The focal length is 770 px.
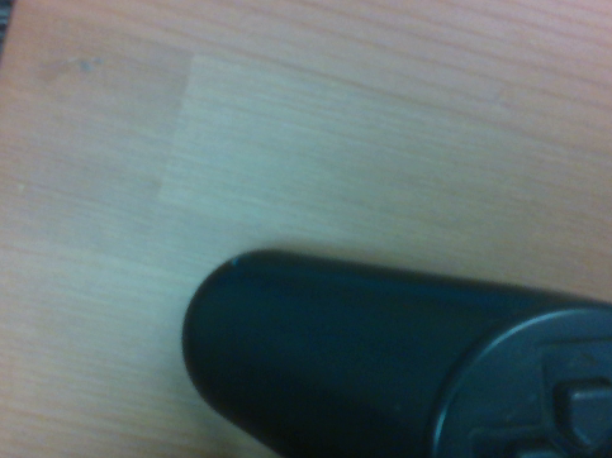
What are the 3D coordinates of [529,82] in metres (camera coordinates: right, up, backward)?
(0.043, 0.028, -0.151)

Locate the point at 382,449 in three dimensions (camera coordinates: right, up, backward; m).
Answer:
(0.011, -0.032, -0.111)

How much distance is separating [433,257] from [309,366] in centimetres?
4.3

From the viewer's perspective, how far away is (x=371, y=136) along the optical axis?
151mm

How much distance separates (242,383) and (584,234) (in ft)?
0.24

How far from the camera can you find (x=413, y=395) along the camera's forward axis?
0.11 metres

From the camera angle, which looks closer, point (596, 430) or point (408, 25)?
point (596, 430)

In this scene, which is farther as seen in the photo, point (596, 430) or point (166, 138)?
point (166, 138)

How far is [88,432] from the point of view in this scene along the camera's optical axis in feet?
0.49

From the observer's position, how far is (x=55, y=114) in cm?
15.0

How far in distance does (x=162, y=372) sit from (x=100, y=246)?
2.8cm

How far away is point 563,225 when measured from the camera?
0.496ft

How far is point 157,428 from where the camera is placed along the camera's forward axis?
0.493ft

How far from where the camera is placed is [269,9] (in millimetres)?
151

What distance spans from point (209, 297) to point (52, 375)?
0.04 metres

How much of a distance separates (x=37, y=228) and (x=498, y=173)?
91mm

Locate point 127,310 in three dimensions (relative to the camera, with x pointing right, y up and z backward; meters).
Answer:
(-0.035, -0.016, -0.150)

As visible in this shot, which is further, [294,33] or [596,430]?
[294,33]

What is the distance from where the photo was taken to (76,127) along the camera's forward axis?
0.493 feet

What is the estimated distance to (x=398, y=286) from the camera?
0.404 ft

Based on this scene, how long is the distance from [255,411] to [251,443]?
0.03m
